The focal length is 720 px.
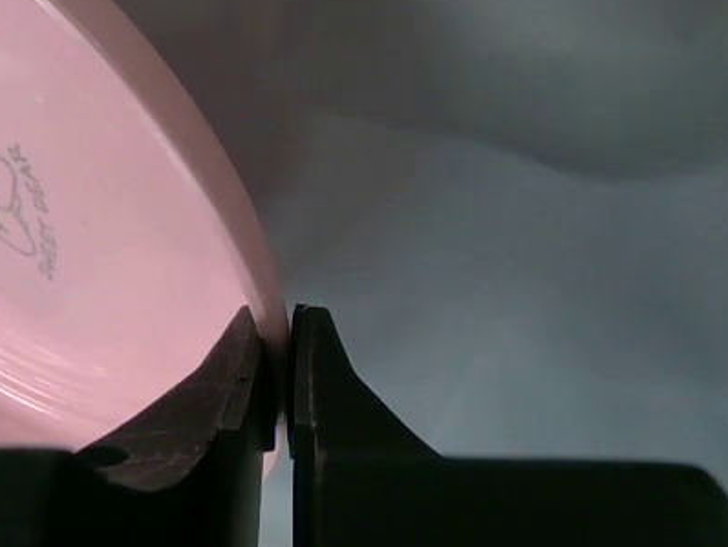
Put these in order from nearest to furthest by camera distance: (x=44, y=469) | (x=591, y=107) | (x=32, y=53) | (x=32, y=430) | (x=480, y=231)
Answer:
(x=44, y=469) → (x=32, y=53) → (x=591, y=107) → (x=480, y=231) → (x=32, y=430)

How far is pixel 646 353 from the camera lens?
0.187 m

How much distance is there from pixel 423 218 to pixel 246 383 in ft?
0.322

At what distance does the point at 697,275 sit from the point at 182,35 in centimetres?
14.3

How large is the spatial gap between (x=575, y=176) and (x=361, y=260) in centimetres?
6.4

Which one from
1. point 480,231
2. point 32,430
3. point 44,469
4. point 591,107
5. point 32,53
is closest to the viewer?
point 44,469

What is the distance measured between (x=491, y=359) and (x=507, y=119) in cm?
7.1

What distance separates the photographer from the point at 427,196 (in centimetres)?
18.5

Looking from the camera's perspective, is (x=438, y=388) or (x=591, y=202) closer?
(x=591, y=202)

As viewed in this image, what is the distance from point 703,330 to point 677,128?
0.052 m

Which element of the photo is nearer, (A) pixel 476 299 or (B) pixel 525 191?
(B) pixel 525 191

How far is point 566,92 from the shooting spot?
0.515ft

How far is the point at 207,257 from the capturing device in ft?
0.464

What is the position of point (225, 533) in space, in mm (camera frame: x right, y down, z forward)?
(-13, 24, 68)

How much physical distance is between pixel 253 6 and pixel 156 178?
66 millimetres

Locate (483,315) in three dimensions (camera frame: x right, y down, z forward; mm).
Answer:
(32, 11, 198)

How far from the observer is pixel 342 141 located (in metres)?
0.185

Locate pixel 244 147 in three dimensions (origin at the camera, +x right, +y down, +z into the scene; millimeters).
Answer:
(-34, -36, 199)

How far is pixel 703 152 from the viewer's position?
15.4cm

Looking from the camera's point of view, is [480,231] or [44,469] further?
[480,231]

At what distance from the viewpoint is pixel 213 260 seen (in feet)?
0.461

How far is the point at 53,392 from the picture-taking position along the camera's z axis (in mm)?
204

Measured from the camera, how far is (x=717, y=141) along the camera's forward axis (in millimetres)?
152
